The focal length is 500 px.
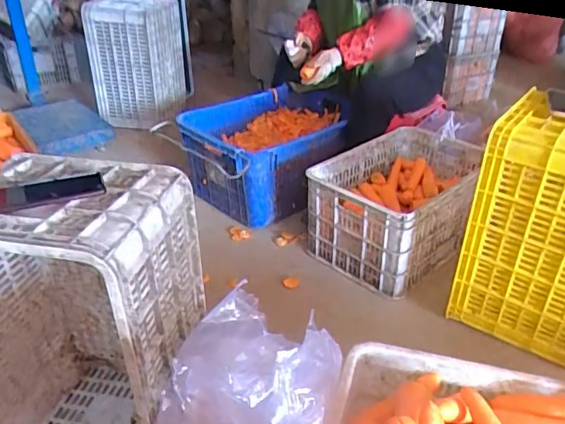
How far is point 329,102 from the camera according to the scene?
1.804m

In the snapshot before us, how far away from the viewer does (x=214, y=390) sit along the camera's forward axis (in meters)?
0.759

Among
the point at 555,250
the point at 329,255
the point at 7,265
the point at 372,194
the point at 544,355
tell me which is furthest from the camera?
the point at 372,194

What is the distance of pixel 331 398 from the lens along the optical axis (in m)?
0.673

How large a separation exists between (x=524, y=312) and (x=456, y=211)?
0.374m

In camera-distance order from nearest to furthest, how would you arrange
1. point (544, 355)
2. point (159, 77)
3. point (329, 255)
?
point (544, 355) < point (329, 255) < point (159, 77)

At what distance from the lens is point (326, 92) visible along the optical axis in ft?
5.685

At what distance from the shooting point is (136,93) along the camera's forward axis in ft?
7.585

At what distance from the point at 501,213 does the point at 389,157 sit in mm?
605

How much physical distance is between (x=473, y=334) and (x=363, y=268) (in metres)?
0.323

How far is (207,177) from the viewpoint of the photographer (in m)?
1.578

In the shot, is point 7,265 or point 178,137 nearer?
point 7,265

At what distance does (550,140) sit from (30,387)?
115.1 cm

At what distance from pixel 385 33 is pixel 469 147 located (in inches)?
18.60

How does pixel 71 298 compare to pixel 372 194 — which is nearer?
pixel 71 298

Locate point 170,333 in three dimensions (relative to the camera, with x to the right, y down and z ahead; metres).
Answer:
(-0.187, 0.203, 0.845)

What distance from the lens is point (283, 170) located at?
1507 millimetres

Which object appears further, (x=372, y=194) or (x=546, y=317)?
(x=372, y=194)

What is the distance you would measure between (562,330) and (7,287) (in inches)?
44.68

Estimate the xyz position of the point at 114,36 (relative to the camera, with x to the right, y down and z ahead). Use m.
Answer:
(-0.774, -0.814, 2.361)

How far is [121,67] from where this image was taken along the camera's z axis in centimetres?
235.0

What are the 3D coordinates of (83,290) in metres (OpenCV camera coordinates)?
(-0.404, 0.161, 1.037)

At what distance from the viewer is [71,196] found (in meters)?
0.747
